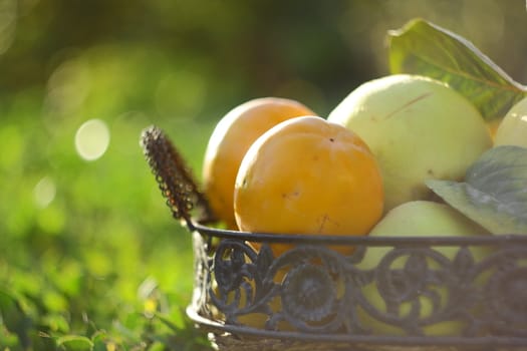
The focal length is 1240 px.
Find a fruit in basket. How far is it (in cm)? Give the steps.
Pixel: (415, 132)
Endpoints: (340, 102), (475, 158)
Apparent size = √((475 - 340)² + (158 - 102)²) = 146 px
Actual size ≈ 7.4 cm
Distance = focal length · actual size / apparent size = 1240 · 7.4 / 146 = 62.8 cm
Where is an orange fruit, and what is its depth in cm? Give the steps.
Pixel: (308, 182)
Endpoints: (235, 185), (381, 180)
Apparent size = √((381 - 235)² + (185 - 180)²) = 146 px
Actual size ≈ 6.9 cm
Distance = focal length · actual size / apparent size = 1240 · 6.9 / 146 = 58.6 cm
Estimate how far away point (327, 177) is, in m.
0.579
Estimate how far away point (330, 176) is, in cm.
57.9
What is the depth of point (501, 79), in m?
0.649
